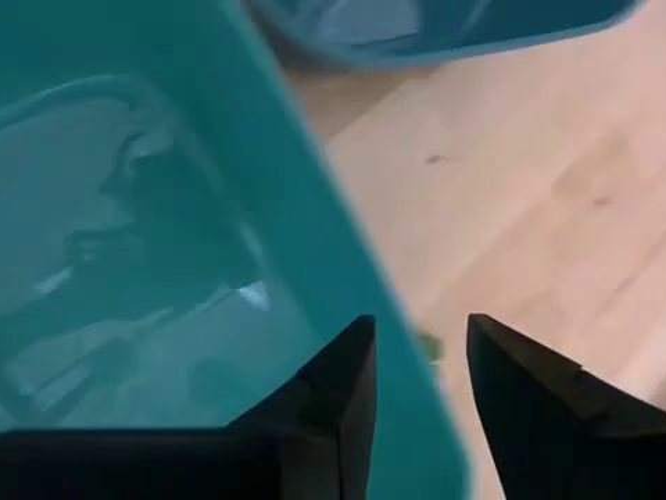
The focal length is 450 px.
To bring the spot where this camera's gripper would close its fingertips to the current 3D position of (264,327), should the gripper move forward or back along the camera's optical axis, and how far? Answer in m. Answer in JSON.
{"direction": "forward", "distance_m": 0.086}

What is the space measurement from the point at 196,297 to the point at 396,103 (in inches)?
4.76

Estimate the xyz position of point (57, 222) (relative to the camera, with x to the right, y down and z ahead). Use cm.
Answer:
(-9.5, -0.9, 16.5)

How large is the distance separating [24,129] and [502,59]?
0.21 metres

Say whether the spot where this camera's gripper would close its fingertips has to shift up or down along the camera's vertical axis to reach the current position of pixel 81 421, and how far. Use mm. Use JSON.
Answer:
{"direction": "down", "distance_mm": 44}

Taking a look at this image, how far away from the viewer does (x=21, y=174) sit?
0.16m

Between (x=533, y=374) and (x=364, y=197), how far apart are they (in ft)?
0.47

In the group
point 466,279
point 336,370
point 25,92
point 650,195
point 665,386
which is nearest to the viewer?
point 336,370

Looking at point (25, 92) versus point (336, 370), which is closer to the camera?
point (336, 370)

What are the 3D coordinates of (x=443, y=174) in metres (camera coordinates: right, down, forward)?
(0.054, -0.037, 0.217)

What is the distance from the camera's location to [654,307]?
0.938ft

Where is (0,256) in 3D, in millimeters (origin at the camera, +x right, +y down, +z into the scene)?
(-110, 2, 161)

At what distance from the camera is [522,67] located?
22.5 cm

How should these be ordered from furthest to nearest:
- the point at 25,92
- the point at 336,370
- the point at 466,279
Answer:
the point at 466,279
the point at 25,92
the point at 336,370

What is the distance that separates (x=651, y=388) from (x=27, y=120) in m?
0.38

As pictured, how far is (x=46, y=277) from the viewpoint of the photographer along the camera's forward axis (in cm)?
16.6

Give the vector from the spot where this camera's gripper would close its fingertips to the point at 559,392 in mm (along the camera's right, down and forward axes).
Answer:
(13, 2, -43)

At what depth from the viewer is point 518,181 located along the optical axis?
23.3 centimetres

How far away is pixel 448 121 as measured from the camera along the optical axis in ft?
0.70

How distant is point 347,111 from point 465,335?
133 mm

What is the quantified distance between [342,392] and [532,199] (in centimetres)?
20.8

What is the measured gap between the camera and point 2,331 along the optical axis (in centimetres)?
16.3

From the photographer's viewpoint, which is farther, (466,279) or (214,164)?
(466,279)

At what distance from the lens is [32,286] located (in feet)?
0.54

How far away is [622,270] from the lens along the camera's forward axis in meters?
0.27

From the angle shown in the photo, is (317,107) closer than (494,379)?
No

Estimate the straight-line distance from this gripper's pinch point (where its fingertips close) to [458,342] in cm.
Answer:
13.7
